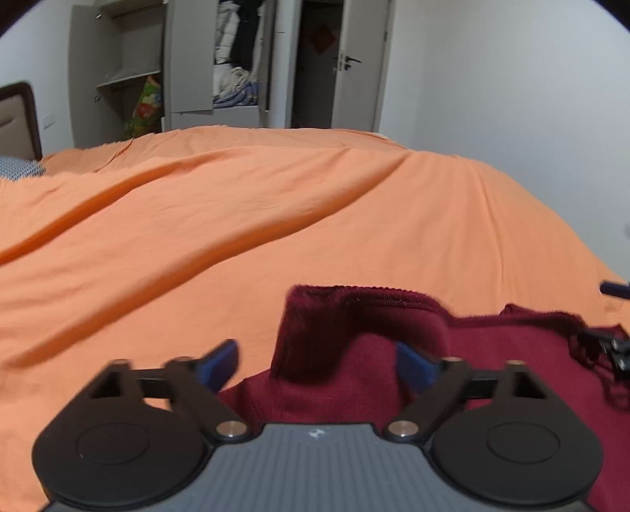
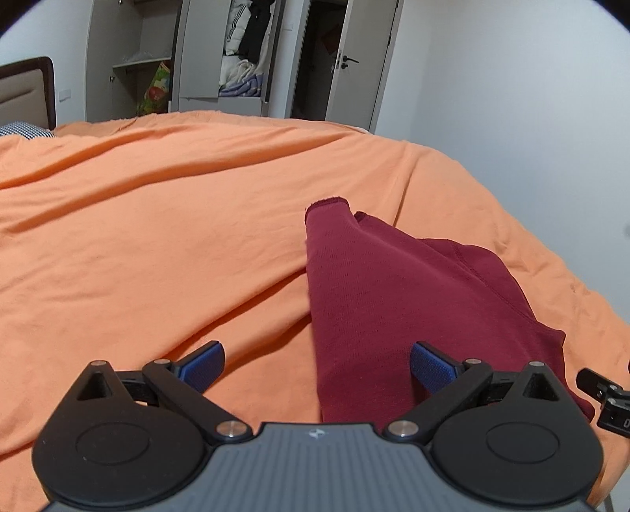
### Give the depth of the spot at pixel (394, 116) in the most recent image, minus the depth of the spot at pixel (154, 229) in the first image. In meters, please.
2.487

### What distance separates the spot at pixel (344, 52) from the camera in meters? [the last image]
1.818

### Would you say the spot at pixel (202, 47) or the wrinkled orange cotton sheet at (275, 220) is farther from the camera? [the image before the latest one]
spot at pixel (202, 47)

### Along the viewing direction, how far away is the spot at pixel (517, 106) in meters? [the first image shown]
1.404

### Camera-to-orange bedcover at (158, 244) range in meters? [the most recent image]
0.283

